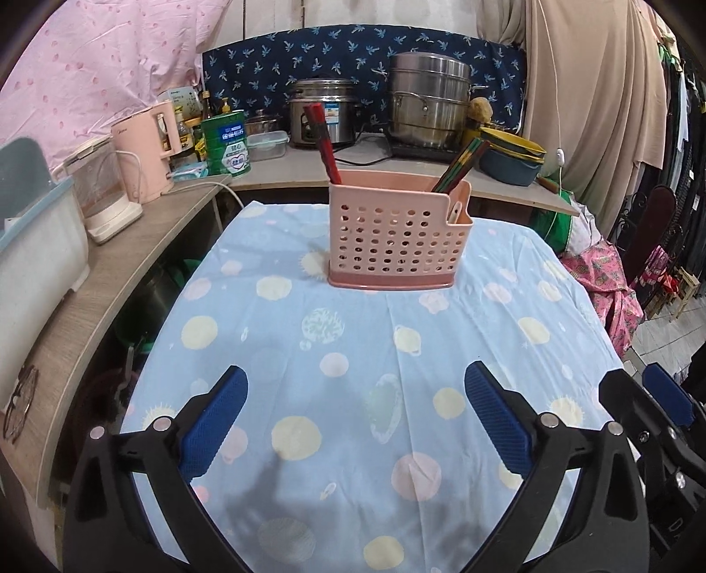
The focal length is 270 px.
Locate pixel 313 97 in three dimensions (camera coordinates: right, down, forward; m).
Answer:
(-0.133, -0.617, 0.725)

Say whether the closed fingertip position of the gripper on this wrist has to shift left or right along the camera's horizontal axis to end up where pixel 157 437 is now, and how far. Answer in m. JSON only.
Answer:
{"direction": "left", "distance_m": 0.056}

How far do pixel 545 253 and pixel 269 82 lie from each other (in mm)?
1201

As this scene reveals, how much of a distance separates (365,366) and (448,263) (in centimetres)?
18.2

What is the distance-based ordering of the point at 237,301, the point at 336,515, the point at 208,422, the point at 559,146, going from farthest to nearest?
1. the point at 559,146
2. the point at 237,301
3. the point at 336,515
4. the point at 208,422

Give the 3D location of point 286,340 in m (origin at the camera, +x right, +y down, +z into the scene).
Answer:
(-0.077, 0.062, 0.299)

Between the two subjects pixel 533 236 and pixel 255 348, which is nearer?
pixel 255 348

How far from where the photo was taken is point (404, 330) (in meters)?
0.316

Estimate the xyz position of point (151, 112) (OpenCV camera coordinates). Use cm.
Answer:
(-48.9, -42.1, 41.4)

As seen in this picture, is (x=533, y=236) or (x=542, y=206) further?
(x=542, y=206)

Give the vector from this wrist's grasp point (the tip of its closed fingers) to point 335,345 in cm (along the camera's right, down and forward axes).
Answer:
(-2.0, 3.1, 16.7)

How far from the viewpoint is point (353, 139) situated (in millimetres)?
894

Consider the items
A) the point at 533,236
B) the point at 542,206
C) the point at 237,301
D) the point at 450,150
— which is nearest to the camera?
the point at 237,301

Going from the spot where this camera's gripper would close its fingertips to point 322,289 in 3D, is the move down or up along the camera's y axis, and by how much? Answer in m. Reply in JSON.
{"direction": "up", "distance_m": 0.030}

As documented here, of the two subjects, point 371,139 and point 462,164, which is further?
point 371,139

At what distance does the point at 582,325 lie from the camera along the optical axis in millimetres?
320

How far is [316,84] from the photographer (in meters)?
0.701

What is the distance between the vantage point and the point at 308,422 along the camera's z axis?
0.231 m

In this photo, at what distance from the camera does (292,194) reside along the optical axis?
2.202 feet

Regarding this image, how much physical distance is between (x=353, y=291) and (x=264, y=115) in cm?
97.6

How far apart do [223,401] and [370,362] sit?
213 mm

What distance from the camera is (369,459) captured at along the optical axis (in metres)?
0.207

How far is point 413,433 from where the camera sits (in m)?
0.225

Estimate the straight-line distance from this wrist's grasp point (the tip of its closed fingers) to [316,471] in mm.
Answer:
147

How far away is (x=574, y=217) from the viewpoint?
2.435 feet

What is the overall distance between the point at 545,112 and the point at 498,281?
1.002 meters

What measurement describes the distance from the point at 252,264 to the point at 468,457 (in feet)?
1.240
